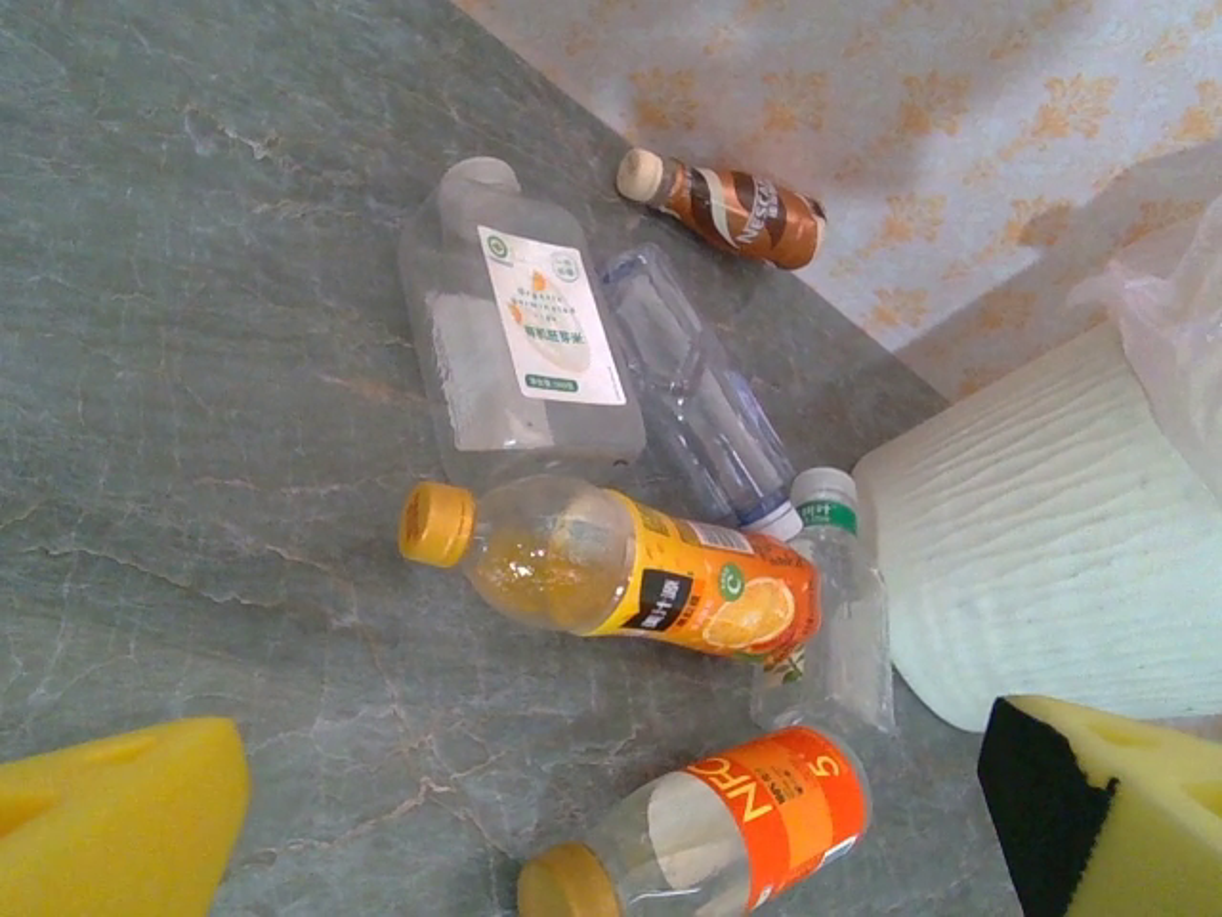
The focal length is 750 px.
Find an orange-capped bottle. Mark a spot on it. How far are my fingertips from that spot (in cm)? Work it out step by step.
Where the fingertips would meet: pixel (611, 738), depth ≈ 9.4 cm
Orange-capped bottle: pixel (745, 214), depth ≈ 52.8 cm
Forward = object depth - fingertip depth = 52.8 - 9.4 = 43.4 cm
Right of the fingertips ≈ 10.0 cm
Down from the fingertips ≈ -20.8 cm
Total distance = √(forward² + right² + down²) = √(43.4² + 10.0² + (-20.8)²) = 49.2 cm
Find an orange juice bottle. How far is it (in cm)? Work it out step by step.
Location: (558, 553)
Edge pixels: (596, 634), (624, 498)
Size in pixels = √((624 - 596)² + (634 - 498)²) = 139 px
True size ≈ 5.6 cm
Depth = focal length · true size / size in pixels = 750 · 5.6 / 139 = 30.2 cm
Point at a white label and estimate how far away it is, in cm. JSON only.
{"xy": [541, 285], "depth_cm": 34.5}
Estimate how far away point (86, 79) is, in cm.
29.9
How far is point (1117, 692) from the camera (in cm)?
42.4
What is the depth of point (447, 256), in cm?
32.3
